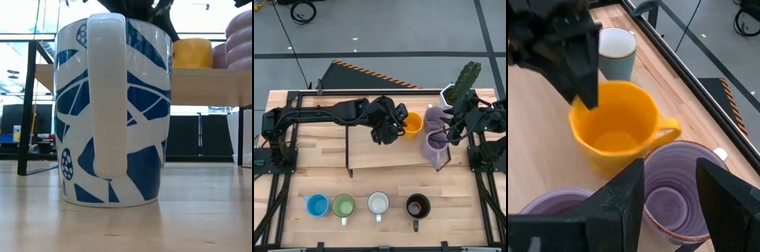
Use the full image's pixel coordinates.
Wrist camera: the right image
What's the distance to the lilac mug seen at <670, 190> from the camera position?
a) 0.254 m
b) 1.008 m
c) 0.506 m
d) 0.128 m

a

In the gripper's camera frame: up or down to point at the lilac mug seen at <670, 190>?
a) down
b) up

a

